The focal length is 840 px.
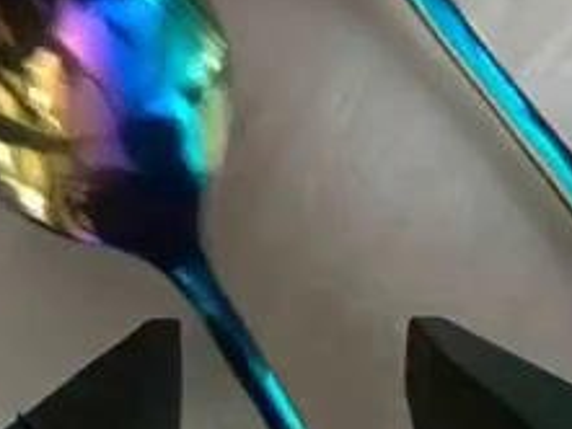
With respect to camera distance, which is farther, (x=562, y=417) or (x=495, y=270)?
(x=495, y=270)

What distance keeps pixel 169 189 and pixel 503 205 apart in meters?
0.046

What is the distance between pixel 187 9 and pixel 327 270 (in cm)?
3.9

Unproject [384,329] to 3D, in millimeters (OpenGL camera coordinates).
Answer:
(13, -15, -114)

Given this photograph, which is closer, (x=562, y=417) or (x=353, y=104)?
(x=562, y=417)

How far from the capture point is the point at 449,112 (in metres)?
0.113

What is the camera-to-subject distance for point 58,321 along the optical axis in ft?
0.367

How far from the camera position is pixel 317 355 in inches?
4.48

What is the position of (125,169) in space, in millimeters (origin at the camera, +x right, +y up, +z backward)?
(-19, 5, -96)

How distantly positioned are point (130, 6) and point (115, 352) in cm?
3.9

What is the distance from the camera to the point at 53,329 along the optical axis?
11.2cm

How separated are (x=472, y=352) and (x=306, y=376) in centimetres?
2.7

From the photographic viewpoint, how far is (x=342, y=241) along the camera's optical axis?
4.45 inches

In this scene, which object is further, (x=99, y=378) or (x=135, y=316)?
(x=135, y=316)

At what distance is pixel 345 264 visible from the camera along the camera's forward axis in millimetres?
113

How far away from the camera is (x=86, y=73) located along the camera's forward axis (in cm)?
9.5

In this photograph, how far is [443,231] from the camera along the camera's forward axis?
0.114 m

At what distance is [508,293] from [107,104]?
0.059 m

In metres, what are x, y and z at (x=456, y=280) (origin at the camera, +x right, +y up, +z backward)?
(0.022, -0.009, -0.115)

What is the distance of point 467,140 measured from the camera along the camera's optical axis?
11.3 cm
